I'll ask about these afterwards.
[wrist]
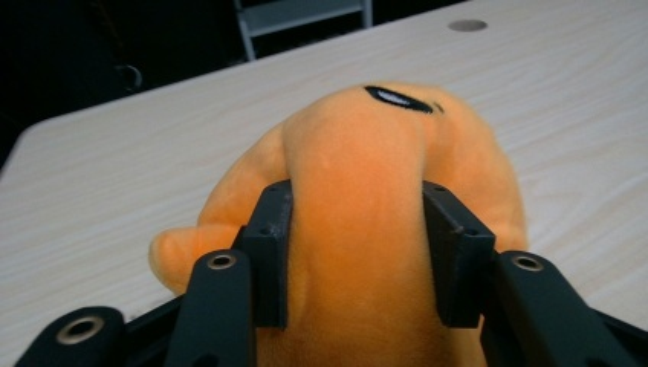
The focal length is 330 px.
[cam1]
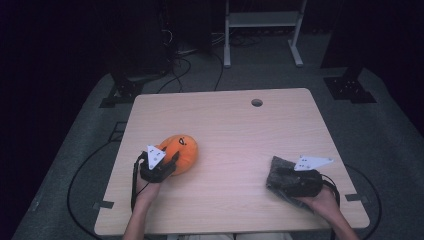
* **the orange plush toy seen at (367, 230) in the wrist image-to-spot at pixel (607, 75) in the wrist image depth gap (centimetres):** 22.0
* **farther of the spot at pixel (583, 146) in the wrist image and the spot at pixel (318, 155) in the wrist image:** spot at pixel (583, 146) in the wrist image
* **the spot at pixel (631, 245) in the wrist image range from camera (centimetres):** 17.8
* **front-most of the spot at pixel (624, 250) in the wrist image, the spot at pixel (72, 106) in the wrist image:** spot at pixel (624, 250) in the wrist image
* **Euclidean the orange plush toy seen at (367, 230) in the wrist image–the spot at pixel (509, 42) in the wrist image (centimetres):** 40.6
